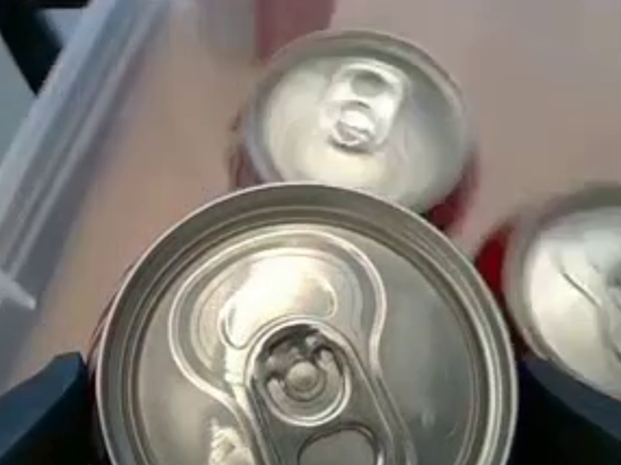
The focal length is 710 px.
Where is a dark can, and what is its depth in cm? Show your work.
Pixel: (305, 366)
Opposite edges: (96, 404), (515, 404)
Span in pixels = 515 - 96 = 419 px
True span ≈ 5.6 cm
Distance from the camera = focal length * true span / span in pixels = 710 * 5.6 / 419 = 9.5 cm
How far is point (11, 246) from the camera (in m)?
0.155
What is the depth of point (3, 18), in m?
0.345
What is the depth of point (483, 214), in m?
0.301
